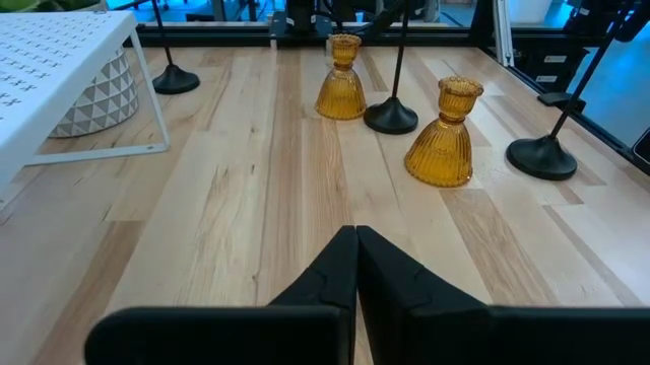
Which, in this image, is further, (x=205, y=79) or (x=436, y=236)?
(x=205, y=79)

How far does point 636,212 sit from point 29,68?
572 millimetres

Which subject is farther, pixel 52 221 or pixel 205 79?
pixel 205 79

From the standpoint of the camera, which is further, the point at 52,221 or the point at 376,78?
the point at 376,78

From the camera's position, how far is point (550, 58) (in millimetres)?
788

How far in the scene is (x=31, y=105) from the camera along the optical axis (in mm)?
153

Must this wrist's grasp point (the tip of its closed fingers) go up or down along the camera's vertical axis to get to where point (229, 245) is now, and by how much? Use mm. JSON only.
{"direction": "down", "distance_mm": 40}

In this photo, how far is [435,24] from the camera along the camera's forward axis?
81.3 cm

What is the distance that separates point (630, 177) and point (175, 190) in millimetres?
575

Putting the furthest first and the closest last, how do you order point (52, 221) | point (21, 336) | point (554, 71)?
1. point (554, 71)
2. point (52, 221)
3. point (21, 336)

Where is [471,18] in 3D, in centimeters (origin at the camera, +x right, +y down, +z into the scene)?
(34.7, -40.1, 78.3)

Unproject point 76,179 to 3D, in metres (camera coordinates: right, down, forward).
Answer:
(-0.294, -0.006, 0.382)

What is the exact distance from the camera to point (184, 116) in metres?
0.503

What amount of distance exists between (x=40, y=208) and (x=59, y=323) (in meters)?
0.156

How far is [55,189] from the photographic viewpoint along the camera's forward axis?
369 mm

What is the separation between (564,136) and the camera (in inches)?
19.73

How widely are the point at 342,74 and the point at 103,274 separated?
0.373 metres

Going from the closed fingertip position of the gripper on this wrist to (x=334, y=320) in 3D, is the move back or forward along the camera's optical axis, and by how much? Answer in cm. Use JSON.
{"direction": "back", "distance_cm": 7.5}

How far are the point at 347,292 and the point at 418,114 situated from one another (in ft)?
1.668

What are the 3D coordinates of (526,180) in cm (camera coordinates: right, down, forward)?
(25.4, -0.6, 41.5)

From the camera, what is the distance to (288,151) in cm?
44.3

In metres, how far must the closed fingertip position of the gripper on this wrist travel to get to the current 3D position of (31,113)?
0.159

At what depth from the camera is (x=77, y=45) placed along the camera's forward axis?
8.71 inches

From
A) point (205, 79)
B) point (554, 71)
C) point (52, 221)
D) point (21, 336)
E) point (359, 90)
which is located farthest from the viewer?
point (554, 71)

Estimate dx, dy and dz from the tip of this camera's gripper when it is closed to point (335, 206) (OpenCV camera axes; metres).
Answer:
(-0.001, 0.004, 0.260)

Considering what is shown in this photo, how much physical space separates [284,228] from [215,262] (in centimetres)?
7.5

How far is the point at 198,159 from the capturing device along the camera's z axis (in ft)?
1.381
